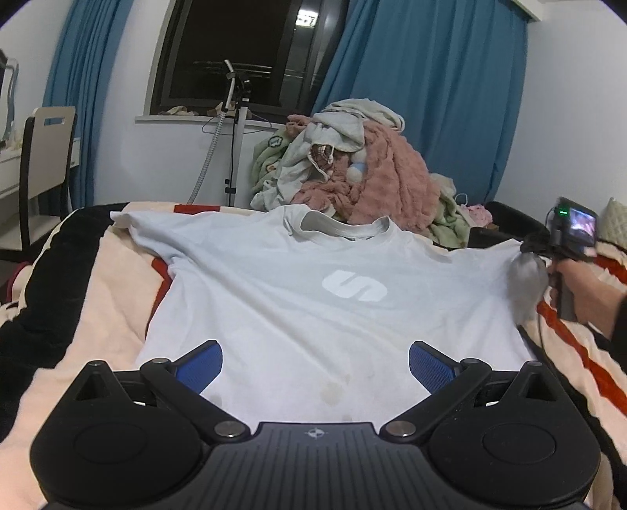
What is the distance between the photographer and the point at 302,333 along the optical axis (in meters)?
0.315

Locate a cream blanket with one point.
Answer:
(98,298)

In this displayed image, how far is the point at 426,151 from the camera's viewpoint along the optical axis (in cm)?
163.8

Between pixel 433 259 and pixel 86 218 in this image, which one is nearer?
pixel 86 218

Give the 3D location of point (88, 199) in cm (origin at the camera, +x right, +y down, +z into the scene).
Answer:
(-140.0, -44.8, 134.4)

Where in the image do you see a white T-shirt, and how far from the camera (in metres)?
(314,275), 0.442 metres

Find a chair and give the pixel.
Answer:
[47,165]

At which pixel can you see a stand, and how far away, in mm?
(239, 130), 1165 mm

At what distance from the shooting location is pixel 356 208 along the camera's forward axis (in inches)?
43.06

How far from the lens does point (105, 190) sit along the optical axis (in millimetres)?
1394

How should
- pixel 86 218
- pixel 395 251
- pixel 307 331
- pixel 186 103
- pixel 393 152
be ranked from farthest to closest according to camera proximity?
pixel 186 103 > pixel 393 152 > pixel 395 251 > pixel 86 218 > pixel 307 331

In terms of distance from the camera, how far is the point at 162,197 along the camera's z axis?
1.500 meters

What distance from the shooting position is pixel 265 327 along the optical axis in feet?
1.055

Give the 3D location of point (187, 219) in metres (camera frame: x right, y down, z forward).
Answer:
(-0.228, -0.093, 0.475)

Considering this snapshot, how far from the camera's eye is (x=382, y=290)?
0.464m

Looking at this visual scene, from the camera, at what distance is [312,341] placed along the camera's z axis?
1.009 ft

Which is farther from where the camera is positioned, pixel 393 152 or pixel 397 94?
pixel 397 94

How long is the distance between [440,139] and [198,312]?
1.847 m

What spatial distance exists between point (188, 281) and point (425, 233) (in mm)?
1151

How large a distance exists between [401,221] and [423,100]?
3.105 ft

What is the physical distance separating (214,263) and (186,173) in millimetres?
1366
